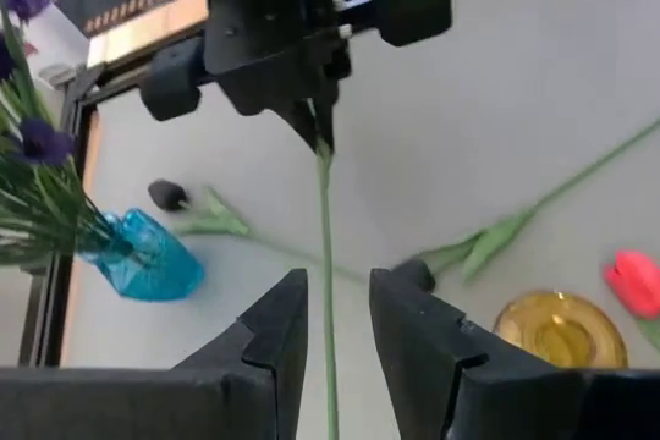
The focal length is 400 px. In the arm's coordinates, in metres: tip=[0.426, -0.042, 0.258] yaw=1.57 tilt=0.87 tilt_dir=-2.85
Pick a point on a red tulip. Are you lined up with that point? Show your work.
Red tulip: at (643, 289)
Going straight down, the gripper lands at: (421, 382)
Offset right in the picture ≈ 0.162 m
Offset up in the picture ≈ 0.053 m
Picture right, in the arm's axes = (cos(yaw), sin(yaw)) = (cos(1.57), sin(1.57)) = (0.001, 1.000)
Picture up, in the arm's axes = (-sin(yaw), cos(yaw)) = (-1.000, 0.001)
Move = offset right × picture right + offset up × picture up = 0.162 × (0.001, 1.000) + 0.053 × (-1.000, 0.001) = (-0.053, 0.162) m
New position = tip + move = (0.426, -0.042) + (-0.053, 0.162) = (0.373, 0.120) m
Length of the move = √((-0.053)² + 0.162²) = 0.170 m
Lined up (within 0.02 m)? 0.170 ≥ 0.02, so no
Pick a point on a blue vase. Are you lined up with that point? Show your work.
Blue vase: at (158, 274)
Going straight down, the gripper lands at: (421, 382)
Offset right in the picture ≈ -0.220 m
Offset up in the picture ≈ 0.094 m
Picture right, in the arm's axes = (cos(yaw), sin(yaw)) = (cos(1.57), sin(1.57)) = (0.001, 1.000)
Picture up, in the arm's axes = (-sin(yaw), cos(yaw)) = (-1.000, 0.001)
Move = offset right × picture right + offset up × picture up = -0.220 × (0.001, 1.000) + 0.094 × (-1.000, 0.001) = (-0.094, -0.220) m
New position = tip + move = (0.426, -0.042) + (-0.094, -0.220) = (0.332, -0.262) m
Length of the move = √((-0.094)² + (-0.220)²) = 0.239 m
Lined up (within 0.02 m)? 0.239 ≥ 0.02, so no
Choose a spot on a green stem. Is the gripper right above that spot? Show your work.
Green stem: at (323, 148)
Going straight down, the gripper lands at: (421, 382)
Offset right in the picture ≈ -0.038 m
Offset up in the picture ≈ 0.143 m
Picture right, in the arm's axes = (cos(yaw), sin(yaw)) = (cos(1.57), sin(1.57)) = (0.001, 1.000)
Picture up, in the arm's axes = (-sin(yaw), cos(yaw)) = (-1.000, 0.001)
Move = offset right × picture right + offset up × picture up = -0.038 × (0.001, 1.000) + 0.143 × (-1.000, 0.001) = (-0.143, -0.038) m
New position = tip + move = (0.426, -0.042) + (-0.143, -0.038) = (0.283, -0.080) m
Length of the move = √((-0.143)² + (-0.038)²) = 0.148 m
Lined up (within 0.02 m)? 0.148 ≥ 0.02, so no
